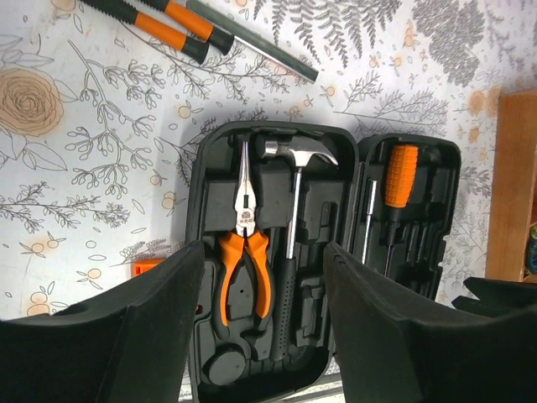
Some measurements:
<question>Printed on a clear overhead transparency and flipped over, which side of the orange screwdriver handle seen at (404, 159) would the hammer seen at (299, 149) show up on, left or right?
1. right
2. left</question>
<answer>1.</answer>
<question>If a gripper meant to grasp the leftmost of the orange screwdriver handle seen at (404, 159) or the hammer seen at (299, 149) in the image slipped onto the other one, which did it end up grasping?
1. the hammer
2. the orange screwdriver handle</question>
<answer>2.</answer>
